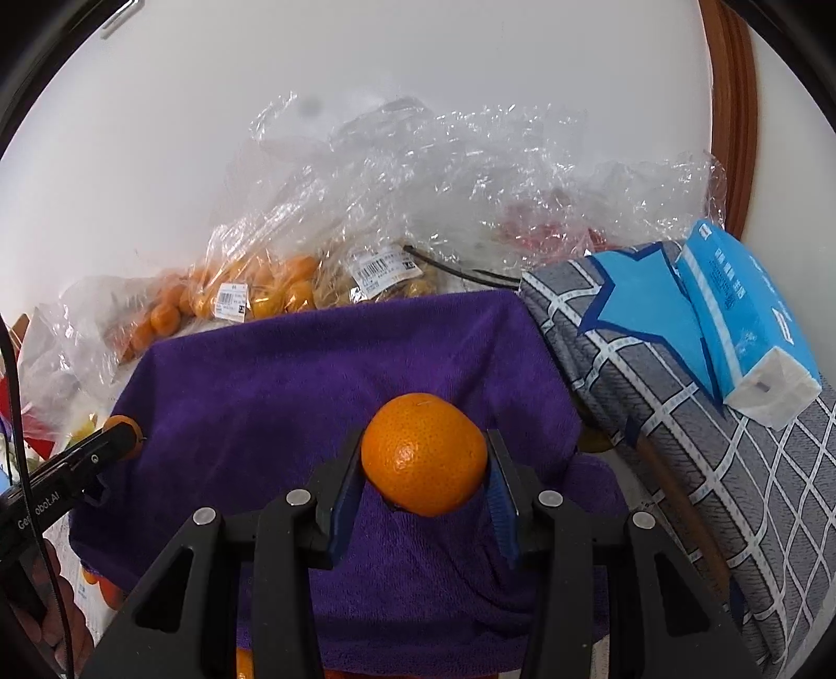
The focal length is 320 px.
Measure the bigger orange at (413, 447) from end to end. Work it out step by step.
True span: about 4.1 cm
Edges: (372, 418), (475, 491)
Span in pixels = sqrt((475 - 372)^2 + (491 - 418)^2) = 126 px
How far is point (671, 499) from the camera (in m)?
0.110
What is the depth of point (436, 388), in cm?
18.6
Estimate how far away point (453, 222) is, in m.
0.269
